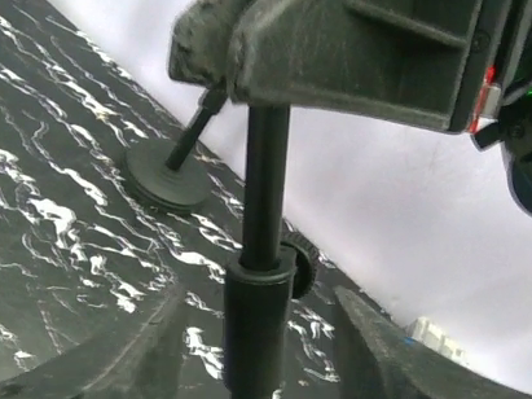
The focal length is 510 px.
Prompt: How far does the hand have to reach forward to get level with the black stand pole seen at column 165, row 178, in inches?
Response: approx. 12.9 inches

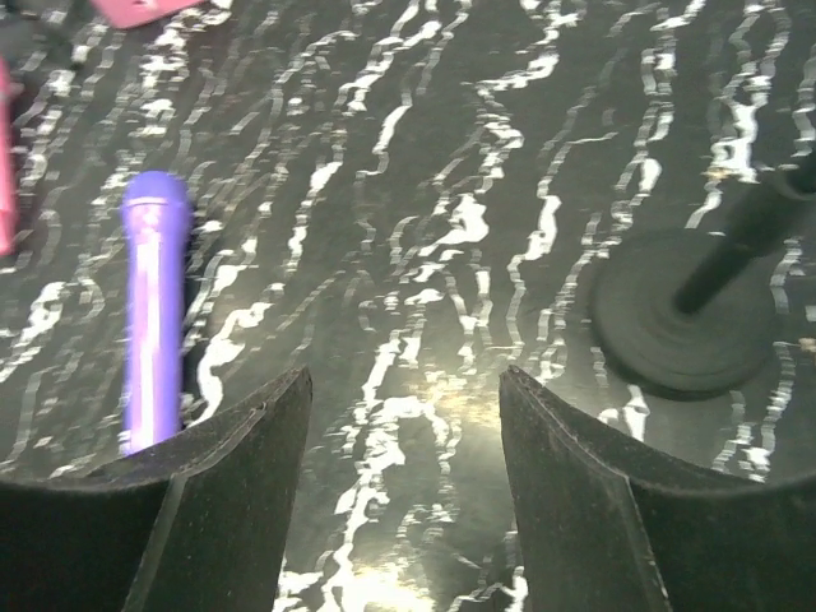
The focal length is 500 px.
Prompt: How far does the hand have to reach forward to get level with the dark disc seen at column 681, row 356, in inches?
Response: approx. 3.4 inches

